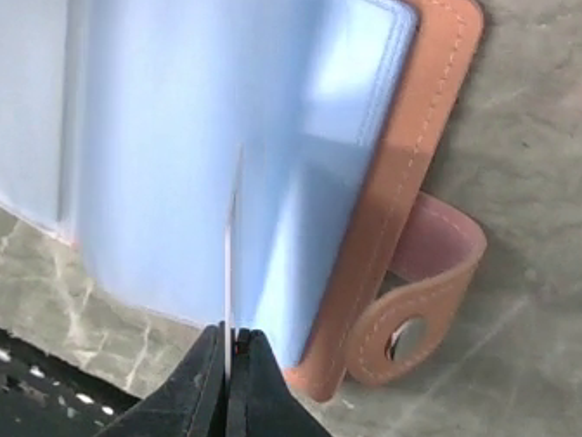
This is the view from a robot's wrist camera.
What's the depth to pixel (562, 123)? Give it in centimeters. 14.4 cm
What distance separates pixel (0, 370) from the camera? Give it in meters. 0.276 m
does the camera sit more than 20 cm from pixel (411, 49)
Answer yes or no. no
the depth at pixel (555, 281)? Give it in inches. 6.2 in
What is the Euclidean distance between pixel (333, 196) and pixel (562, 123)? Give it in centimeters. 4.9 cm
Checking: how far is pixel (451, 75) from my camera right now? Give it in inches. 5.8 in
